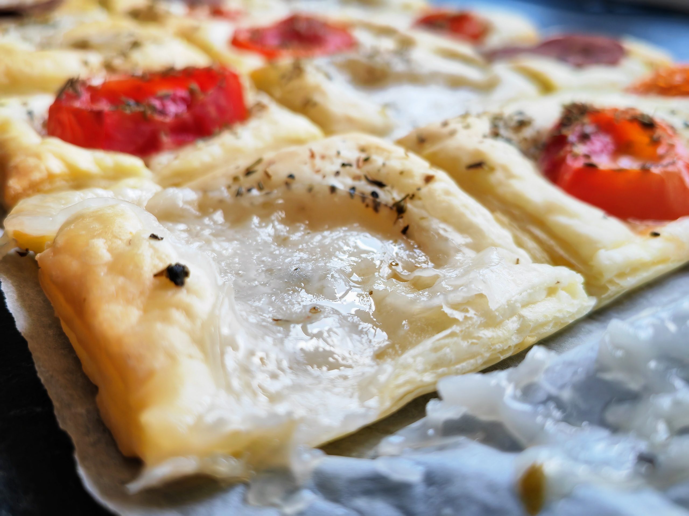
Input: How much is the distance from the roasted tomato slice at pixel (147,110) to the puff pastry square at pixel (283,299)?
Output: approx 63 millimetres
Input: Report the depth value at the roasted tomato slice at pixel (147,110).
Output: It's about 187 millimetres away.
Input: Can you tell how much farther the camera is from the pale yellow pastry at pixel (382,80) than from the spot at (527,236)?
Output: The pale yellow pastry at pixel (382,80) is 76 millimetres farther back.
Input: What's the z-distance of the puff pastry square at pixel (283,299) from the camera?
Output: Depth: 149 millimetres.
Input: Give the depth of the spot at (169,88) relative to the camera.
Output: 195 millimetres.
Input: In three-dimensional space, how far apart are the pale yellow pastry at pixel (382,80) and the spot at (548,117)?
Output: Around 58 millimetres, point to point.
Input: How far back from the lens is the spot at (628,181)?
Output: The spot at (628,181) sits about 179 millimetres away.
